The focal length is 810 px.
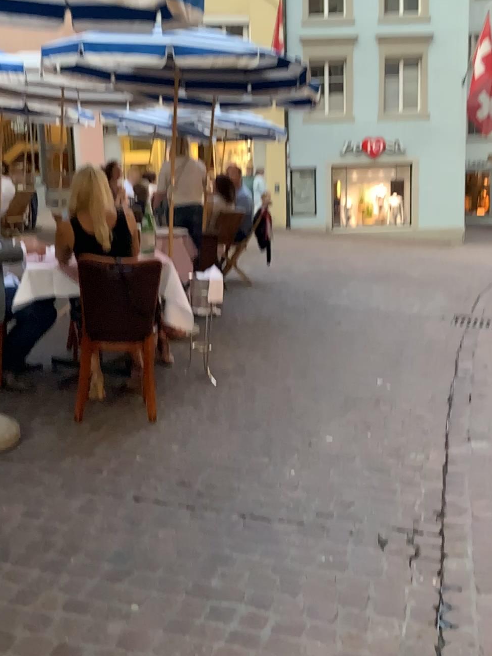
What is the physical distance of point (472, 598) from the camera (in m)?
2.54

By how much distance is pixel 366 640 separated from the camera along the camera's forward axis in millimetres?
2334

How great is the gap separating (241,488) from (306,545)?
0.50 metres

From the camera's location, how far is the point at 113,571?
2.63m

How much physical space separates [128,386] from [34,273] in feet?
2.67

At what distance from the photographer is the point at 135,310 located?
4.10m

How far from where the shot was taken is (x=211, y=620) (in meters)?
2.39

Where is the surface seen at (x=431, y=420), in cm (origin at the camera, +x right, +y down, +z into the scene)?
(92, 46, 409)

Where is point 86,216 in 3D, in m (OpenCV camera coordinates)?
(-0.82, -0.57, 4.10)

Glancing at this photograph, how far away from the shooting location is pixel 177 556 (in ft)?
8.96

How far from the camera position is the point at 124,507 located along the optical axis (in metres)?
3.07

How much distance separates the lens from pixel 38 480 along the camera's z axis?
326 cm

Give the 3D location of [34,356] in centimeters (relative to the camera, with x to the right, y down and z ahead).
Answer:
(-121, 16, 460)

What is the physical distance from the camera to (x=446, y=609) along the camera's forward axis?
2.49 meters
